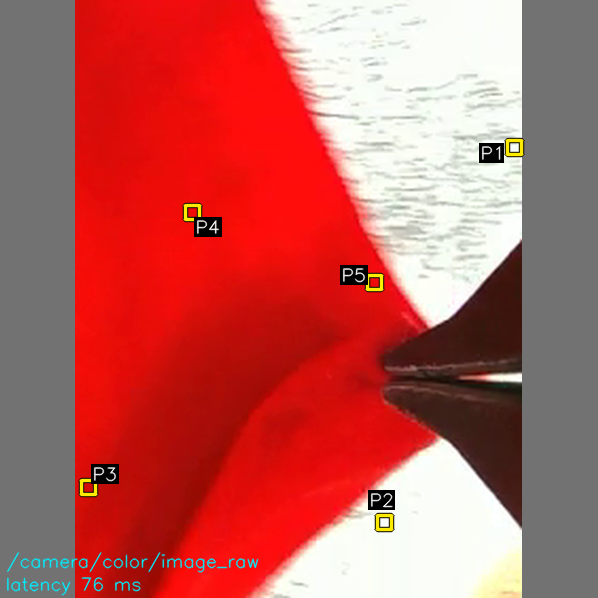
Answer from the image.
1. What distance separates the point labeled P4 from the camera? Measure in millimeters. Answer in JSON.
{"value_mm": 170}
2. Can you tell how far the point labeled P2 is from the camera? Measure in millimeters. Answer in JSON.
{"value_mm": 211}
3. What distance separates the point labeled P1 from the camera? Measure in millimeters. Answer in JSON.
{"value_mm": 219}
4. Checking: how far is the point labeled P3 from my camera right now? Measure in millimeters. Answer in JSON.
{"value_mm": 164}
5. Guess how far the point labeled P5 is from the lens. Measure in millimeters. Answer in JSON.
{"value_mm": 194}
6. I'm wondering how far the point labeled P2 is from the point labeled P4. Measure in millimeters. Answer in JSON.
{"value_mm": 96}
